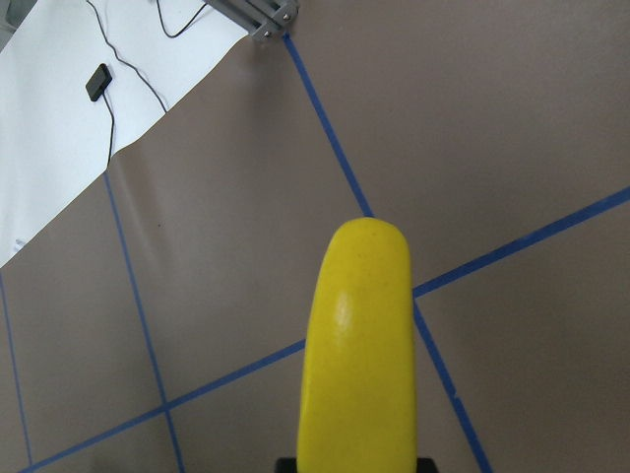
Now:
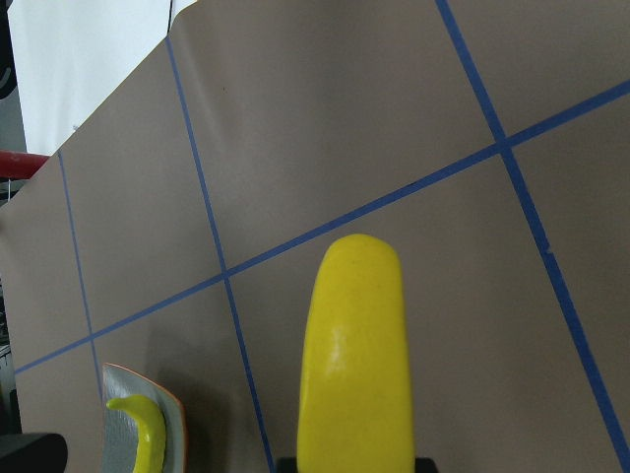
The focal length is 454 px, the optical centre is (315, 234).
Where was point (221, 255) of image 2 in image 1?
[162, 387]
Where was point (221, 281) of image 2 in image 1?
[163, 413]
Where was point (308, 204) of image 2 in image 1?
[241, 340]
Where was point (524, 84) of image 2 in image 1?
[420, 241]
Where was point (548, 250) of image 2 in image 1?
[455, 395]
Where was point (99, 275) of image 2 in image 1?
[40, 402]
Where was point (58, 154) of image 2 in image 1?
[0, 274]
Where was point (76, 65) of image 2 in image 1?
[20, 179]
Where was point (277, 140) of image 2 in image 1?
[210, 276]
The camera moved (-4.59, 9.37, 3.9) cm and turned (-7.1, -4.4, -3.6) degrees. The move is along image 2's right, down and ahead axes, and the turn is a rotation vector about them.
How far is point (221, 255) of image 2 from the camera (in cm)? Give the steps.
Same point in image 1: (162, 387)
Lens distortion: small
With the camera's turn undone = (162, 387) rotated by (7.1, 4.4, 3.6) degrees = (197, 316)
Shift in y = 316 − 255 = 61 px
Pixels from centre = 316 − 234 = 82 px
Depth = (focal length × move down − pixels from centre × move ahead) ÷ shift = (454 × 9.37 − 82 × 3.9) ÷ 61 = (4253.98 − 319.8) ÷ 61 = 3934.18 ÷ 61 = 64.5 cm
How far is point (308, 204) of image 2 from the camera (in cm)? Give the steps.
Same point in image 1: (241, 340)
Lens distortion: small
With the camera's turn undone = (241, 340) rotated by (7.1, 4.4, 3.6) degrees = (273, 278)
Shift in y = 278 − 204 = 74 px
Pixels from centre = 278 − 234 = 44 px
Depth = (focal length × move down − pixels from centre × move ahead) ÷ shift = (454 × 9.37 − 44 × 3.9) ÷ 74 = (4253.98 − 171.6) ÷ 74 = 4082.38 ÷ 74 = 55.2 cm
